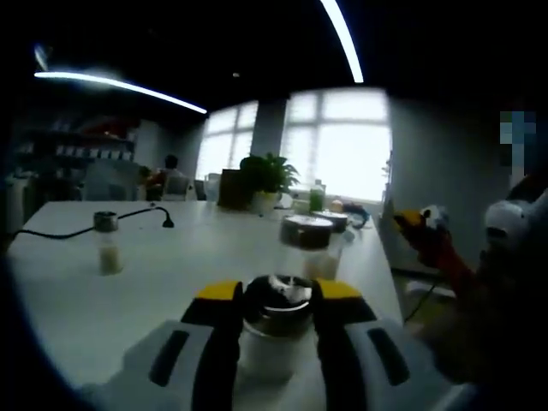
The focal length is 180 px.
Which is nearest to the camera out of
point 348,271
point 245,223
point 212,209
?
point 348,271

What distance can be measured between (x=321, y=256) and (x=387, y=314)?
149 mm

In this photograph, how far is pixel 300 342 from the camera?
0.464 feet

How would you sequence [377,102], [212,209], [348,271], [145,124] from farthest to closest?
[145,124]
[377,102]
[212,209]
[348,271]

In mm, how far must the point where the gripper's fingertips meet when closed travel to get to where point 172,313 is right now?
140

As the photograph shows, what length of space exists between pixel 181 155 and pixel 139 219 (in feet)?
16.012

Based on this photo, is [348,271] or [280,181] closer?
[348,271]

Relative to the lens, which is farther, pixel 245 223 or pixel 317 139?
pixel 317 139

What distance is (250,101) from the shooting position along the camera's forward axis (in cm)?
333.1

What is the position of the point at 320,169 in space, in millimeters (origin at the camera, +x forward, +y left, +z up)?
(2584, -625, 495)

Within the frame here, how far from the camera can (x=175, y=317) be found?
0.143 m

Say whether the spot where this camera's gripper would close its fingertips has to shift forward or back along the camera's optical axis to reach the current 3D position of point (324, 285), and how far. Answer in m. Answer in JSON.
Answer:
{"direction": "back", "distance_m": 0.021}

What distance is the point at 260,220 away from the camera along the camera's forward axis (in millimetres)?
836

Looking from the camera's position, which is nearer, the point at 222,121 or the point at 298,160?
the point at 298,160

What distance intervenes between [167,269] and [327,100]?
3027 millimetres

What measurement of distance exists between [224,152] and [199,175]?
957mm

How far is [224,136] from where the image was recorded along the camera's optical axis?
3.663m

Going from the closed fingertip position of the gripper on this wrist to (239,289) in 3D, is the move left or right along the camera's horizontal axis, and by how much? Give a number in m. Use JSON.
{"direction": "left", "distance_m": 0.022}

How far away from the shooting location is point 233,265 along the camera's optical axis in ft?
1.037

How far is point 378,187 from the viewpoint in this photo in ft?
7.037

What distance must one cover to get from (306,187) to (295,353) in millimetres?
2633

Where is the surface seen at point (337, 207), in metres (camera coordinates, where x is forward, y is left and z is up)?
(0.789, -0.270, -0.020)

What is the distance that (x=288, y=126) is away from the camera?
112.74 inches

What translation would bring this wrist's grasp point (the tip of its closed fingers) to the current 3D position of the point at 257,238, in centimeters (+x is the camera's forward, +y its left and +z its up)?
(39.5, 6.0, -5.3)

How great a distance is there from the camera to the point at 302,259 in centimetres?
16.2

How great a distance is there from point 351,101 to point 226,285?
2959 millimetres

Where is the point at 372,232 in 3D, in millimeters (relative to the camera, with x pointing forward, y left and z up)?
(829, -483, -151)
